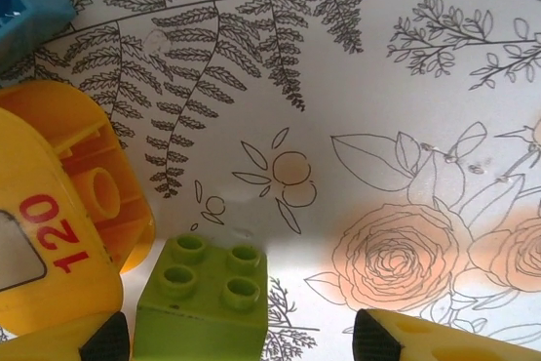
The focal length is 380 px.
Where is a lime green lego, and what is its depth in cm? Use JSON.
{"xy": [204, 305], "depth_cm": 9.2}
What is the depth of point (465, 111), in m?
0.097
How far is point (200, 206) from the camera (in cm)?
11.3
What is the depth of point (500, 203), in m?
0.106
